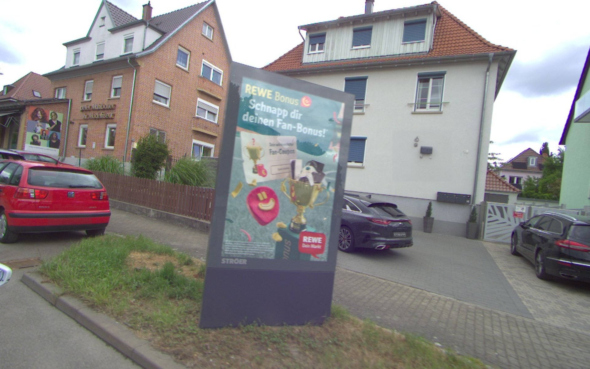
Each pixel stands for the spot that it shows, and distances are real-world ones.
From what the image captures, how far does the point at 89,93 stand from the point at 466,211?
25.3 m

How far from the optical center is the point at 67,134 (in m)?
22.6

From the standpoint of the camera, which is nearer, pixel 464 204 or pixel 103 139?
pixel 464 204

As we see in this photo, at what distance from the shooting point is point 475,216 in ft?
39.1

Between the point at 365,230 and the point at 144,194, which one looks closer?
the point at 365,230

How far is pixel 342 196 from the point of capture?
3.35 metres

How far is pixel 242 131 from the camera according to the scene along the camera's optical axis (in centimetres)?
297

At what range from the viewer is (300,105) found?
3169 millimetres

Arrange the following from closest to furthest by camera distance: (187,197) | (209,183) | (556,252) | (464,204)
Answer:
(556,252), (187,197), (209,183), (464,204)

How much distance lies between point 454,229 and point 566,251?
6442 mm

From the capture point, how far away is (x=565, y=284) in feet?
22.3

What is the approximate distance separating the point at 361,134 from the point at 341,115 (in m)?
11.7

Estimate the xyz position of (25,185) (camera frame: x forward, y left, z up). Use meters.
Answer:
(5.13, 4.58, 0.11)

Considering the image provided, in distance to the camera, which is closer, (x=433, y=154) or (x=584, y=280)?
(x=584, y=280)

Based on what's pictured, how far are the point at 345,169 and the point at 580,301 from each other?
5.84m

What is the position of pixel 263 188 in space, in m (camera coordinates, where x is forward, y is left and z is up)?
(3.05, 0.33, 0.05)

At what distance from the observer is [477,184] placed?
12.2 meters

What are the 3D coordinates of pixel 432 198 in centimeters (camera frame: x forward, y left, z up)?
(1307, -587, -23)

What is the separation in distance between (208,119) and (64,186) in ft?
60.4

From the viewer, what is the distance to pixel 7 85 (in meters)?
39.6

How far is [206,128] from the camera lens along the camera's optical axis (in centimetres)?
2348

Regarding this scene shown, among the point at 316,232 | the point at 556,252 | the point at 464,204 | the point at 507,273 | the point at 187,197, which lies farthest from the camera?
the point at 464,204

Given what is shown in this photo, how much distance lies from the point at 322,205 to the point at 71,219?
4.99 meters
